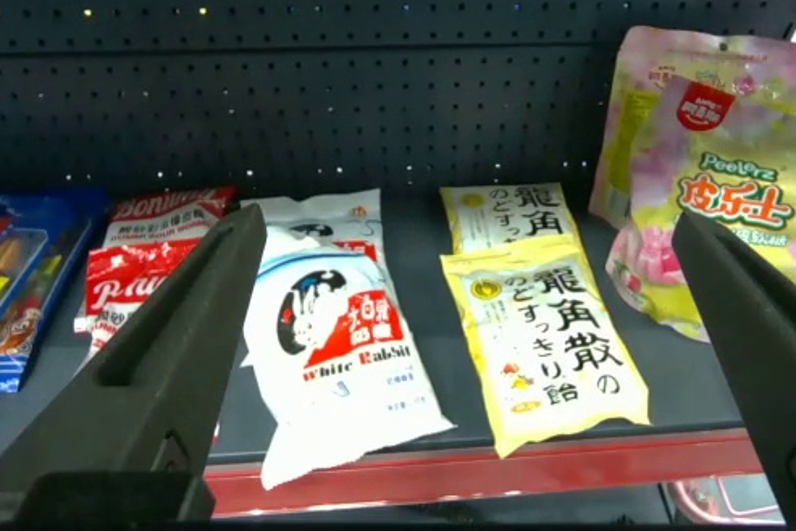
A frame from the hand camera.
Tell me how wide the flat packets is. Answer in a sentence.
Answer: A grasp on the flat packets requires a jaw opening of about 108 millimeters.
